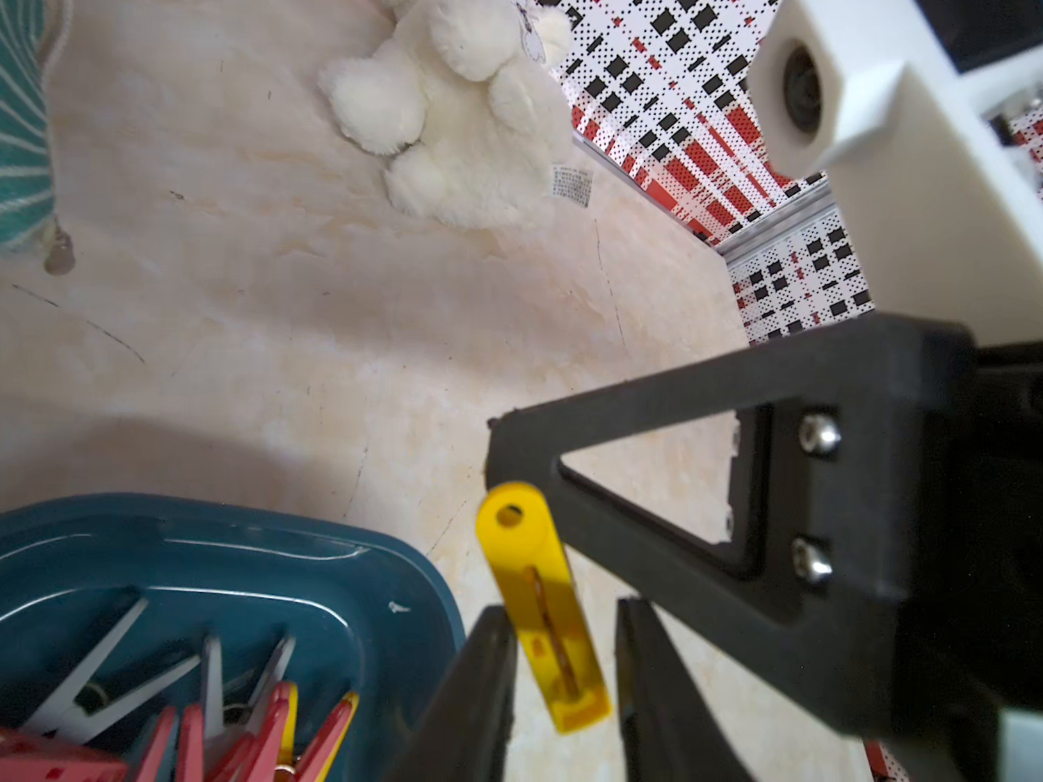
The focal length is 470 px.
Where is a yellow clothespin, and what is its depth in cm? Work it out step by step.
Pixel: (539, 597)
Edge pixels: (511, 619), (575, 594)
Size in pixels = sqrt((575 - 511)^2 + (619 - 594)^2) = 69 px
Real size ≈ 1.2 cm
Depth = focal length * real size / size in pixels = 470 * 1.2 / 69 = 8.2 cm
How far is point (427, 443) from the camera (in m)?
0.279
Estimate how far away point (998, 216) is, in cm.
8.0
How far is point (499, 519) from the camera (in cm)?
8.0
